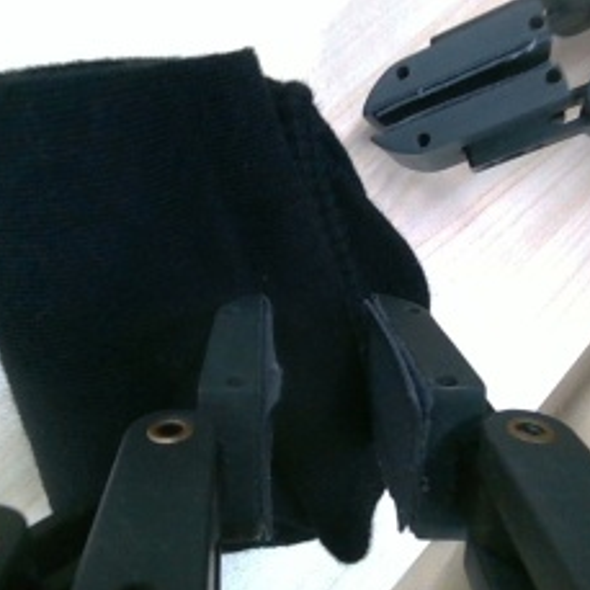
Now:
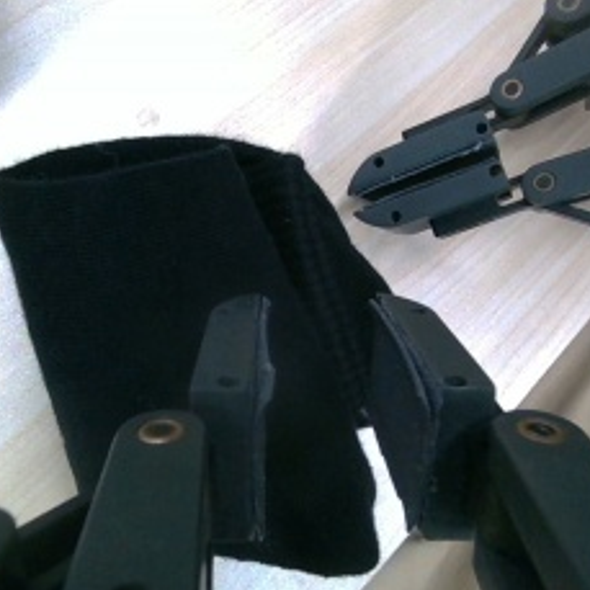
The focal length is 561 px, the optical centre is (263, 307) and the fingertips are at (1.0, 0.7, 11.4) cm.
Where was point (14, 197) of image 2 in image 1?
out of view
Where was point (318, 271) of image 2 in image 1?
[329, 232]
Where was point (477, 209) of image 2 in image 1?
[526, 131]
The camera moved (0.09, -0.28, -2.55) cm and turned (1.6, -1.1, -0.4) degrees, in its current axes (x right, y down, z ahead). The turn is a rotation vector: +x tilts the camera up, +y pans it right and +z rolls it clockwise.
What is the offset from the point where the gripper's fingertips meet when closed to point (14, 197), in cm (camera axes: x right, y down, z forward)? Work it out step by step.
Same point in image 1: out of view, so can't triangulate
Estimated depth: about 11.8 cm
Right of the camera = (x - centre x) * depth / focal length = (14 - 263) * 11.8 / 561 = -5.2 cm
Down from the camera = (y - centre y) * depth / focal length = (197 - 307) * 11.8 / 561 = -2.3 cm
From the fingertips = (right, down, depth) - fingertips = (-5.2, -2.3, 11.8) - (1.0, 0.7, 11.4) = (-6.2, -3.0, 0.4) cm
Between the fingers? no
